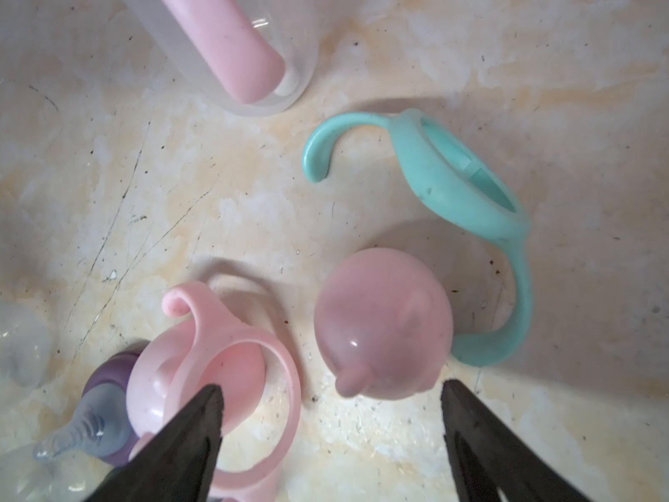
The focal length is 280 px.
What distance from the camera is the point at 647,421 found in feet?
0.429

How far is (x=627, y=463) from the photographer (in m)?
0.132

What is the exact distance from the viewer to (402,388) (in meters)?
0.114

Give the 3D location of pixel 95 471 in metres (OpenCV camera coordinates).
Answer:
(-0.176, 0.151, 0.205)

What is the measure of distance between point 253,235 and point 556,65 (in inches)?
7.36

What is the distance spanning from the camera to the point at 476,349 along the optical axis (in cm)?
13.8

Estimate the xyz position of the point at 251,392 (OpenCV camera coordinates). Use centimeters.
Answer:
(-4.8, 7.5, 16.1)

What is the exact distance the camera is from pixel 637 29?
137 mm

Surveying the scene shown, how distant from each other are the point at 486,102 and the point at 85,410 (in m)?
0.286

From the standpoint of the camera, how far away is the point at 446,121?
15.5cm

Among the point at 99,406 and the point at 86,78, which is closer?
the point at 99,406

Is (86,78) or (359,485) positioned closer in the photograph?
(359,485)

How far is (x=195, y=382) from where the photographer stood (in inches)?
4.97

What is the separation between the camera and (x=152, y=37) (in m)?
0.211

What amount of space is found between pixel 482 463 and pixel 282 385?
0.405 ft

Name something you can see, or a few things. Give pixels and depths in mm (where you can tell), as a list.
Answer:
- loose pink cap (385, 335): 112 mm
- pink handle ring (241, 337)

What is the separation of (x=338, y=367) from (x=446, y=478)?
9.2cm

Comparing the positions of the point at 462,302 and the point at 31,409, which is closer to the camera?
the point at 462,302
